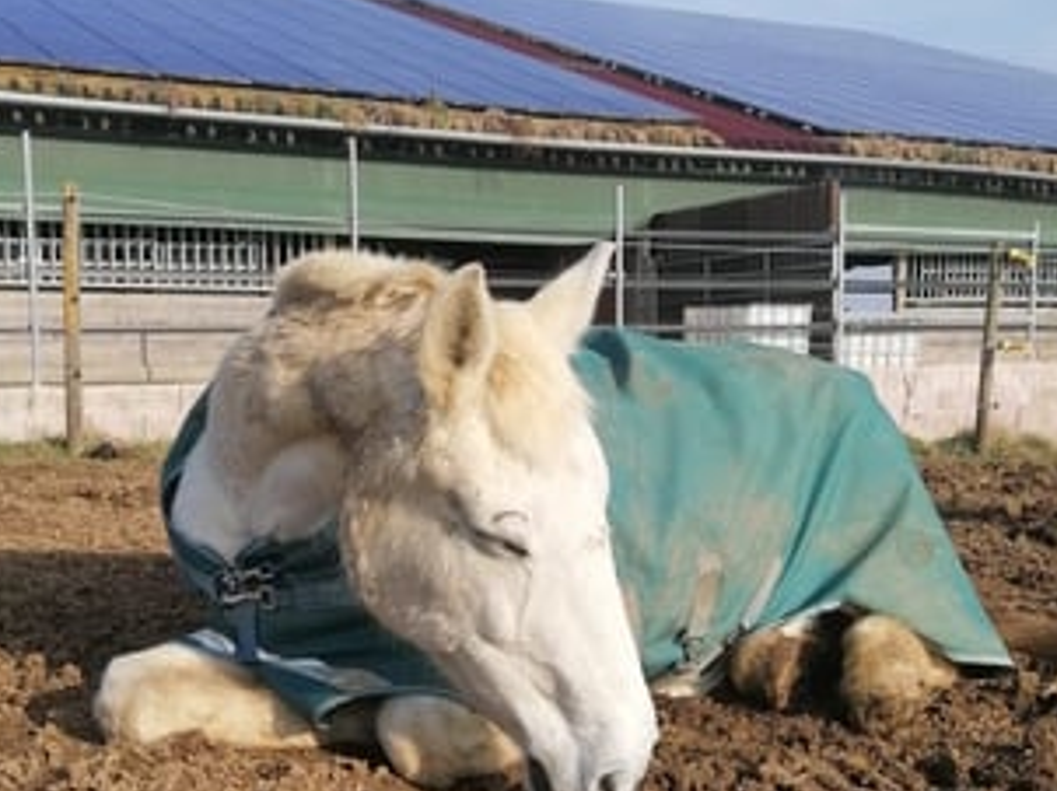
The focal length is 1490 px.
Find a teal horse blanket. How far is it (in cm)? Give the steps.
Pixel: (687, 526)
Edges: (204, 596), (925, 484)
Span in the image = √((925 - 204)² + (596 - 484)²) = 730 px
Real span ≈ 158.4 cm
Depth = focal length · real span / span in the image = 1490 · 158.4 / 730 = 323.3 cm
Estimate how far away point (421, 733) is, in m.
2.902
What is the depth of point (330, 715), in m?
3.018
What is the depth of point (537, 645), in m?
2.699
